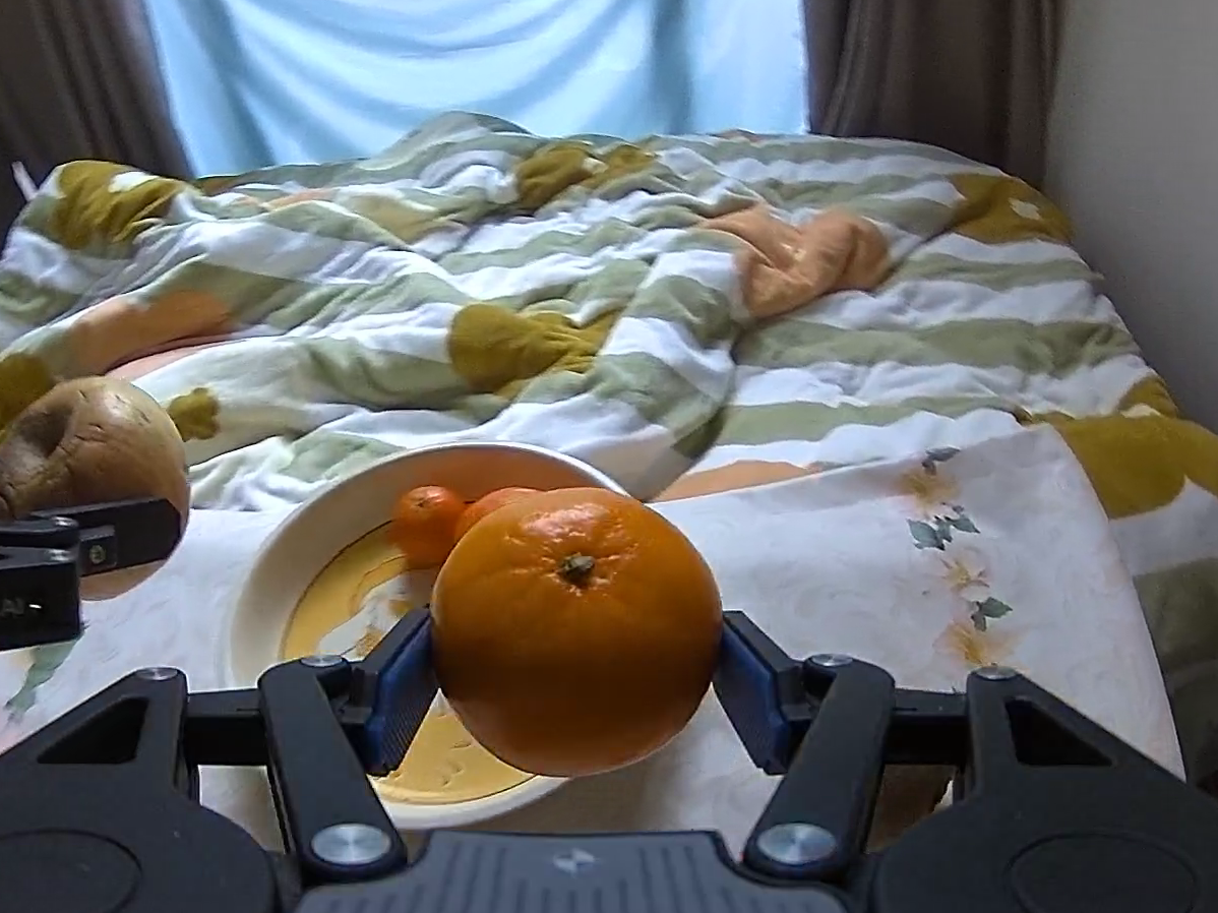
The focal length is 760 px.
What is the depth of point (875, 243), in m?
0.813
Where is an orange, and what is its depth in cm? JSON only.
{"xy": [573, 611], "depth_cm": 11.4}
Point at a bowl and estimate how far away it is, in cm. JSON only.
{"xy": [325, 589], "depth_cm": 34.8}
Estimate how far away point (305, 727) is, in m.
0.079
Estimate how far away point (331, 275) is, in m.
0.902
